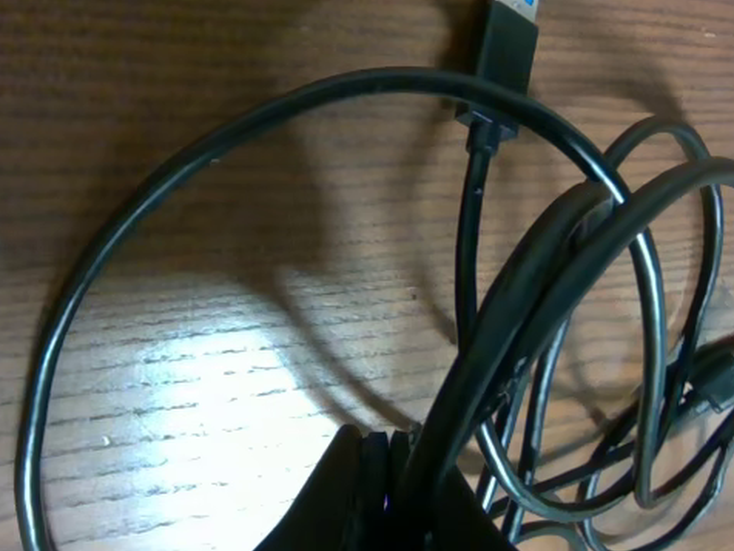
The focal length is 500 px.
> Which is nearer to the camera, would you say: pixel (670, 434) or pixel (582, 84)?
It looks like pixel (582, 84) is nearer.
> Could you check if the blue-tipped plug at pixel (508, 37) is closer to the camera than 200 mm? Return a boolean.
true
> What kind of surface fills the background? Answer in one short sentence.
It is a brown surface with a wood-grain pattern.
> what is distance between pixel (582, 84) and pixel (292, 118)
I'd say 79 mm.
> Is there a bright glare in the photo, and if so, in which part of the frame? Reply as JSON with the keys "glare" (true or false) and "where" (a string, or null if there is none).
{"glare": true, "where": "lower left"}
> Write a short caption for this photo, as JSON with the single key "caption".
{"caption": "Looped black cables on a wood-grain surface"}
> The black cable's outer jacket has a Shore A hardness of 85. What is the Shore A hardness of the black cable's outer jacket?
85 Shore A
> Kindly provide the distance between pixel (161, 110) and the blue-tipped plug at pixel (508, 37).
78 mm
